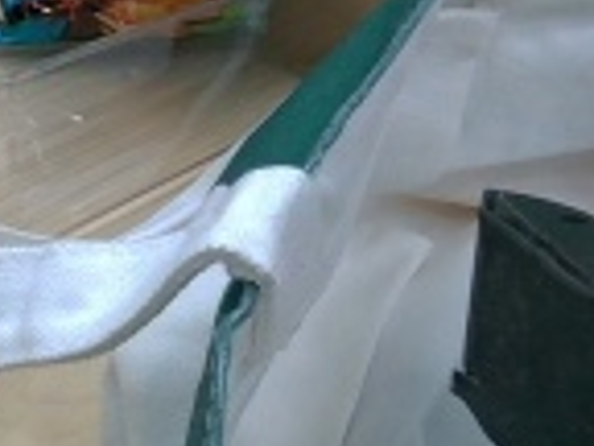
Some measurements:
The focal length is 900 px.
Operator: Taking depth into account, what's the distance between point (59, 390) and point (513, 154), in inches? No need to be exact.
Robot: 6 inches
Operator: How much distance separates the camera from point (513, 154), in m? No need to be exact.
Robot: 0.30 metres
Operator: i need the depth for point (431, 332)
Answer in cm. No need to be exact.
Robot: 30 centimetres
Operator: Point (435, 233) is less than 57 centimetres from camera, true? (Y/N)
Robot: Y
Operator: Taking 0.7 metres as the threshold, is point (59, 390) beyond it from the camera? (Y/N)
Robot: N
